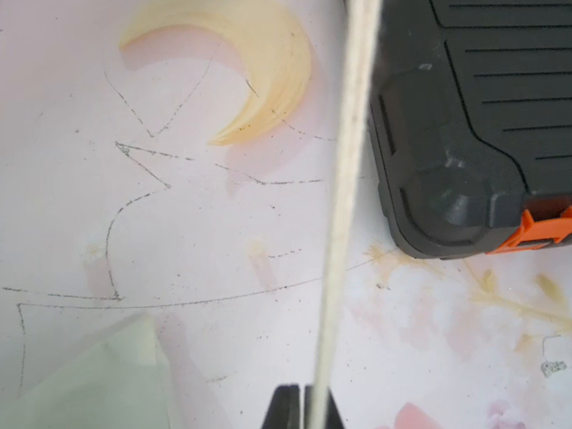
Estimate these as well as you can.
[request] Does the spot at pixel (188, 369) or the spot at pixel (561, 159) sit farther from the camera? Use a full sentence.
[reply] Between the spot at pixel (188, 369) and the spot at pixel (561, 159), the one lying at greater depth is the spot at pixel (188, 369).
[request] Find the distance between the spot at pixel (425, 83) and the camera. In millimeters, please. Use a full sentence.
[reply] Along the camera's viewing axis, the spot at pixel (425, 83) is 221 mm out.
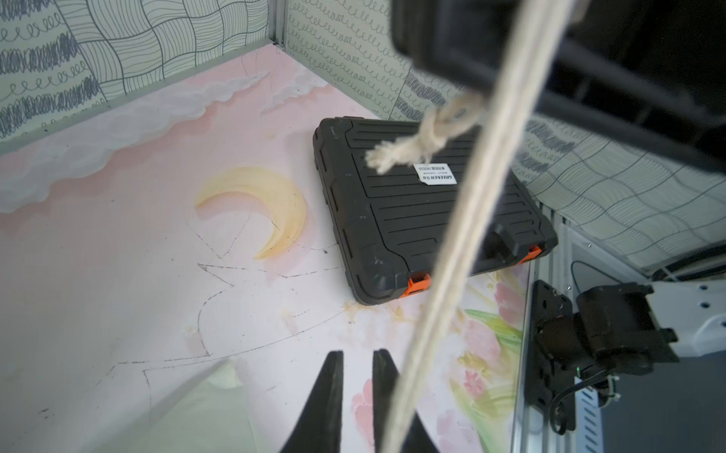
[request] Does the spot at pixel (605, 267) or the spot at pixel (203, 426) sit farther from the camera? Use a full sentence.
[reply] Between the spot at pixel (605, 267) and the spot at pixel (203, 426), the one lying at greater depth is the spot at pixel (605, 267).
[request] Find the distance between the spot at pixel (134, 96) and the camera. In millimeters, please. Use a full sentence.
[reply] Along the camera's viewing axis, the spot at pixel (134, 96) is 425 mm out.
